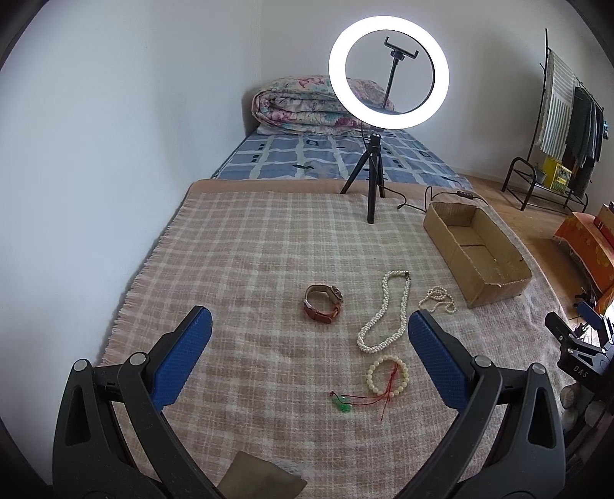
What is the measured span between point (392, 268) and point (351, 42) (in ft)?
1.440

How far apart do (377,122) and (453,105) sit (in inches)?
62.09

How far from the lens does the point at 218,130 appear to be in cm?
77.5

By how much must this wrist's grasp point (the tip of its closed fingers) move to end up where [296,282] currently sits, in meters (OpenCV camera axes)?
(-0.018, 0.031, 0.253)

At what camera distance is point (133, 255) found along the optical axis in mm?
376

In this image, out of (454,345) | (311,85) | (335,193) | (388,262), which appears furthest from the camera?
(311,85)

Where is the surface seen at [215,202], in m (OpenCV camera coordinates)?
(-0.239, -0.104, 0.571)

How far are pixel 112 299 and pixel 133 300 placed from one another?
0.047 meters

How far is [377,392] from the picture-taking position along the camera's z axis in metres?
0.245

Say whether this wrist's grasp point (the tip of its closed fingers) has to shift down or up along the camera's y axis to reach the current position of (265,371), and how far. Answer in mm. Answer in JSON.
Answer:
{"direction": "down", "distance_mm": 131}

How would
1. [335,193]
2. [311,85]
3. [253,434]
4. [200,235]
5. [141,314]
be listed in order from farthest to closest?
[311,85]
[335,193]
[200,235]
[141,314]
[253,434]

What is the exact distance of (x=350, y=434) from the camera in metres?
0.206

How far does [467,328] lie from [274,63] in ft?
5.617

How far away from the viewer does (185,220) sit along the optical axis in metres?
0.506

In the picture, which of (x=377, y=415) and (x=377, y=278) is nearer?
(x=377, y=415)

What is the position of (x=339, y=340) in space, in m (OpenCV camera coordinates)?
(0.043, 0.136, 0.308)

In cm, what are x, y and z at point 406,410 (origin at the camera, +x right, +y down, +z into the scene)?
(12.4, 21.1, 22.3)

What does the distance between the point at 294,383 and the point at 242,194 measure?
0.481 meters

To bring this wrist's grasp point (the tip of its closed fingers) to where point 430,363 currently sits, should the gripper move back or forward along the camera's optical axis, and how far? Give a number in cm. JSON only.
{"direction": "back", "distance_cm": 5.2}

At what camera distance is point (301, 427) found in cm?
21.5

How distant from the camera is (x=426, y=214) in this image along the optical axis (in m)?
0.494

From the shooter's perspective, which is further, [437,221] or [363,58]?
[363,58]

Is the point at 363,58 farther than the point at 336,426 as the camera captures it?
Yes

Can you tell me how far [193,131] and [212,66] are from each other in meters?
0.276

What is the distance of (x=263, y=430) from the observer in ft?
0.688

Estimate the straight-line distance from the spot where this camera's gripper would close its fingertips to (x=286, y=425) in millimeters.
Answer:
199

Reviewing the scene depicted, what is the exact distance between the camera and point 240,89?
93.5 centimetres
